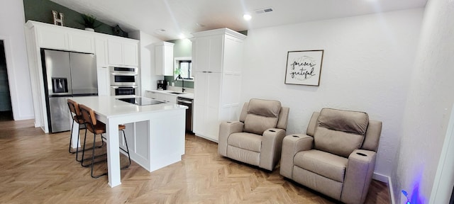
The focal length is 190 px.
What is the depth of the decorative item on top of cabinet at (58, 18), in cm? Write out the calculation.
Edges: (56, 11), (57, 25)
Real span ≈ 30.3 cm
Span in the image = √((57 - 56)² + (25 - 11)²) = 14 px
Distance = focal length × real span / span in the image = 190 × 30.3 / 14 = 411.2 cm
